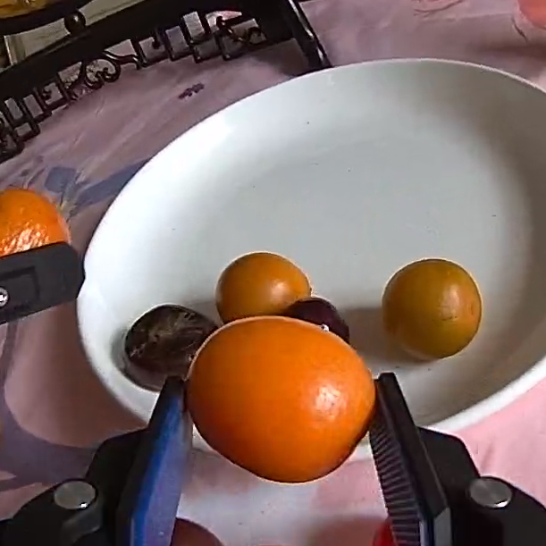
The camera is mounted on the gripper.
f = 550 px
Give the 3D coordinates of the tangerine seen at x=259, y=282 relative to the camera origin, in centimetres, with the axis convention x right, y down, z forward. (-1.0, 1.2, 21.9)
